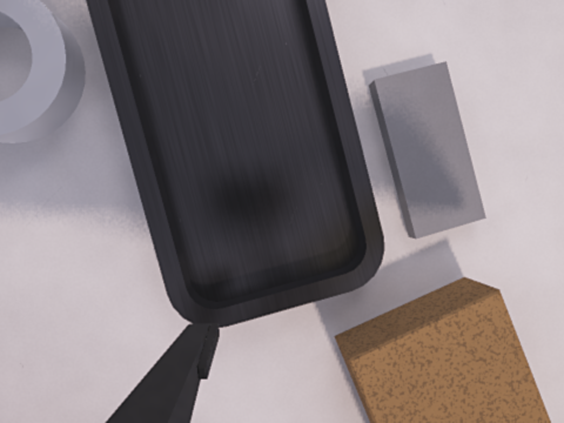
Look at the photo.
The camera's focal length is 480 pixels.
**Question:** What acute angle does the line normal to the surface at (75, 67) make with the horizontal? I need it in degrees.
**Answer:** 0 degrees

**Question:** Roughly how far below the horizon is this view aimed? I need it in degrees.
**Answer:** 86 degrees

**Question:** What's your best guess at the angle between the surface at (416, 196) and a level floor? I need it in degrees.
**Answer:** 0 degrees

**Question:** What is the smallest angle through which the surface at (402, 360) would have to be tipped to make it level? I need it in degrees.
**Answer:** 0 degrees

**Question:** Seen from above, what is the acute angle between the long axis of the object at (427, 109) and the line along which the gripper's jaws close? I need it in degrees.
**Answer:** 74 degrees

